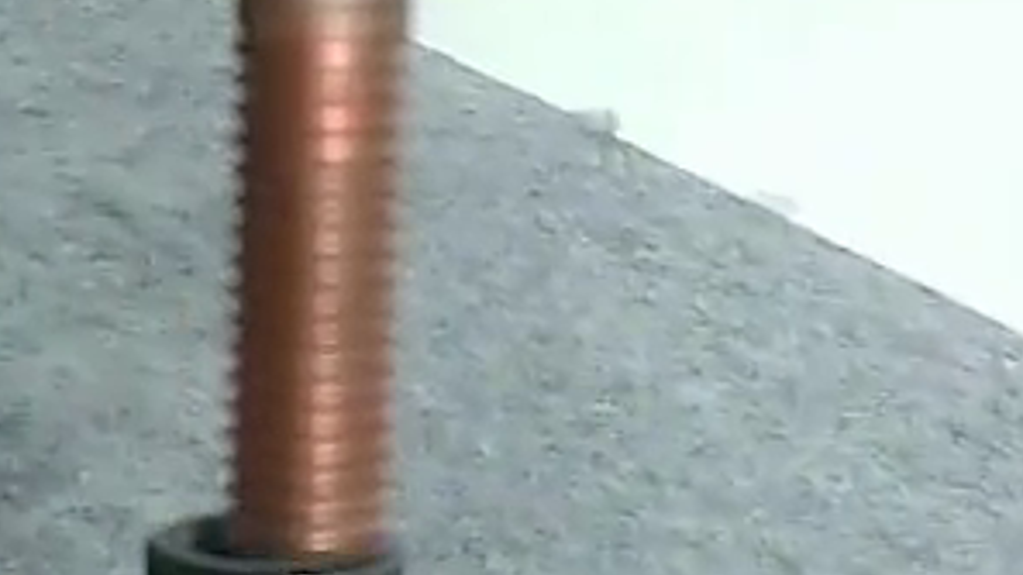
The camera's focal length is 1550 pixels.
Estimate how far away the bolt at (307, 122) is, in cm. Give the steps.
True size ≈ 1.2 cm
Opposite edges: (244, 121), (399, 125)
Apparent size = √((399 − 244)² + (125 − 121)²) = 155 px
Distance from the camera = focal length × true size / apparent size = 1550 × 1.2 / 155 = 12.0 cm
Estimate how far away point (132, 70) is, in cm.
46.2
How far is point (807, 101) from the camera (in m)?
0.461
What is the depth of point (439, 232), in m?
0.424
